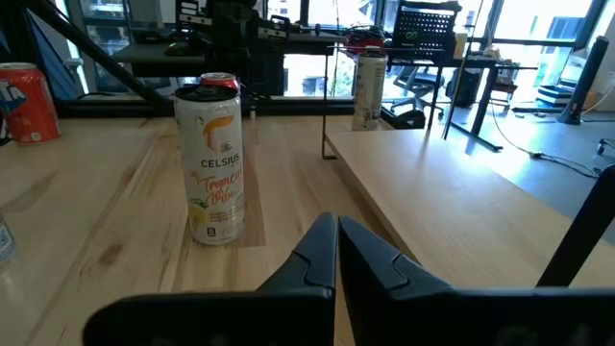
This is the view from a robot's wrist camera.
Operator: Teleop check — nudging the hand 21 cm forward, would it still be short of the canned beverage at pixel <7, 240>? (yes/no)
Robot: No
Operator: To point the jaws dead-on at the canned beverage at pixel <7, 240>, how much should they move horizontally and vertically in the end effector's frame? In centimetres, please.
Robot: It's 30.1 cm left and 10.6 cm down in the gripper's frame.
